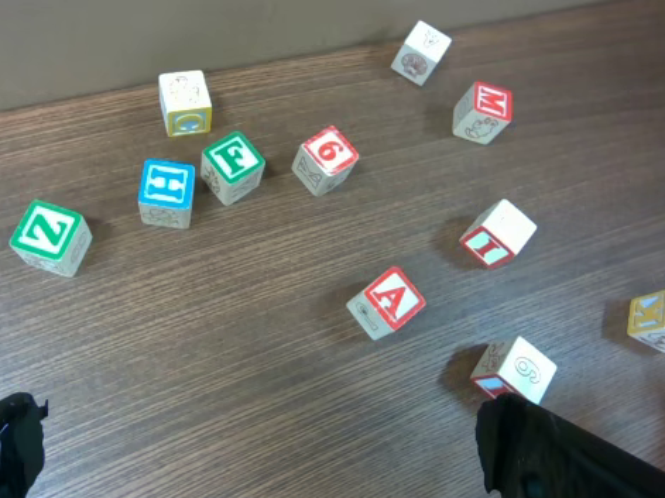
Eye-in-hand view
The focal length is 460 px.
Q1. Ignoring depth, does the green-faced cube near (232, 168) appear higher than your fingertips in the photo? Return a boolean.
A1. true

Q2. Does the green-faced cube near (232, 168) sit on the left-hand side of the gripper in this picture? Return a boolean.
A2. true

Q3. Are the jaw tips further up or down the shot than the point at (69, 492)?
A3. up

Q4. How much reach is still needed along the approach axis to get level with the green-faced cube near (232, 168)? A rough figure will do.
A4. 21cm

